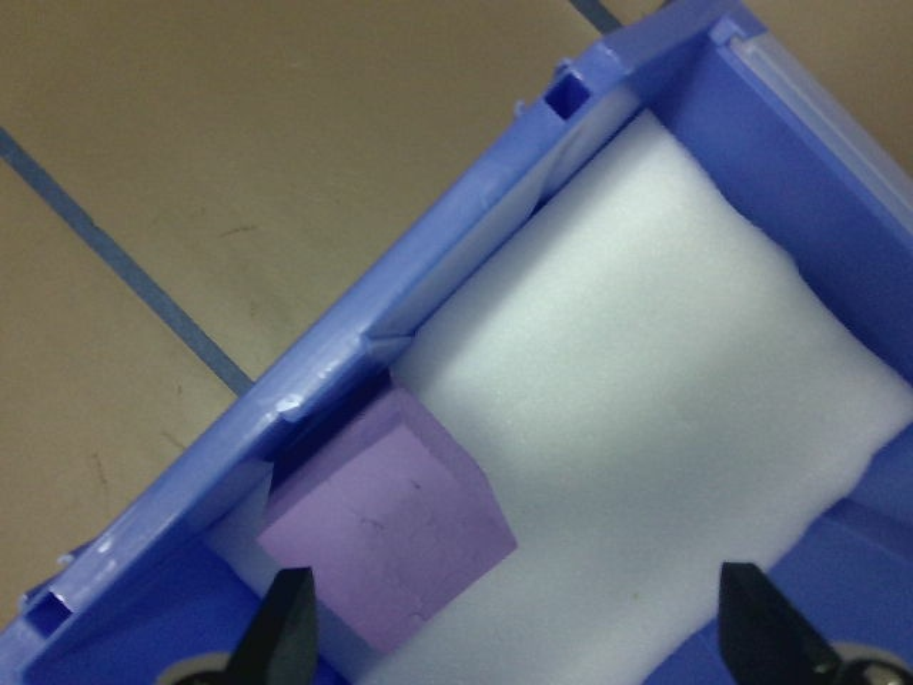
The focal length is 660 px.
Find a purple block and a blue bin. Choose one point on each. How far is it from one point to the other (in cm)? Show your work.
Purple block: pixel (391, 513), depth ≈ 21.1 cm
Blue bin: pixel (144, 598), depth ≈ 22.9 cm
Offset in the image plane ≈ 9.4 cm
Depth offset = 22.9 − 21.1 = 1.8 cm
Total distance = √(offset in the image plane² + depth offset²) = √(9.4² + 1.8²) = 9.6 cm
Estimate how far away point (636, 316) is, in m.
0.277
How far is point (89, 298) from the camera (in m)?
0.312
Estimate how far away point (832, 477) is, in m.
0.276
